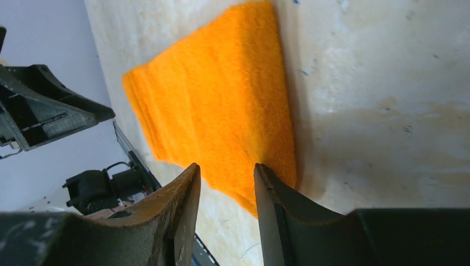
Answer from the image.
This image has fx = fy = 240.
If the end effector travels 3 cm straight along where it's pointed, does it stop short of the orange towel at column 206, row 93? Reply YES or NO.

YES

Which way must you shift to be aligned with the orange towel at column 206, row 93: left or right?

left

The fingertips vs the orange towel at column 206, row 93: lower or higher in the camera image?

lower

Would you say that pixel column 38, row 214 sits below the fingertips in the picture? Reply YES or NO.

YES

